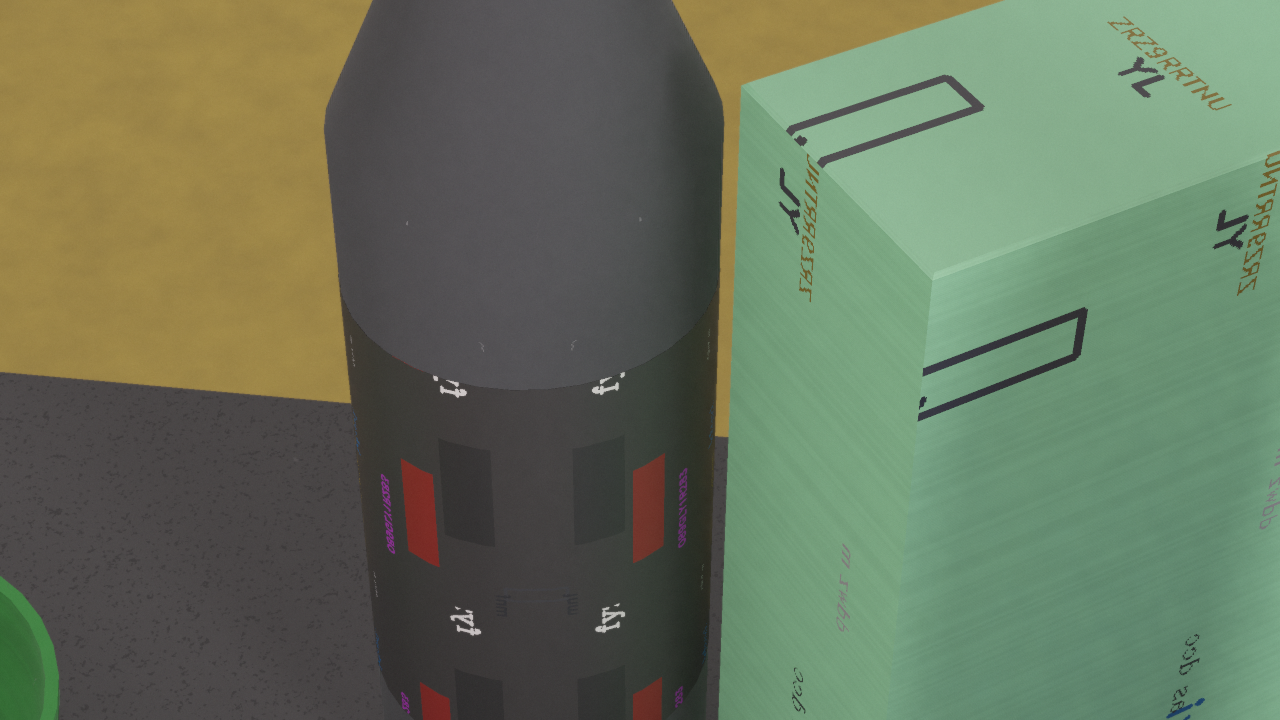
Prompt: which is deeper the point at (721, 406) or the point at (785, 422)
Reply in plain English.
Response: It's the point at (721, 406).

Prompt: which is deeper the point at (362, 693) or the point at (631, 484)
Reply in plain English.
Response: It's the point at (362, 693).

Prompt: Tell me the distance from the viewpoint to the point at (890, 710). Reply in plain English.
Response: I'd estimate 0.465 m.

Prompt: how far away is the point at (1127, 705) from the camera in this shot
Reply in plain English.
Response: Its depth is about 0.508 m.

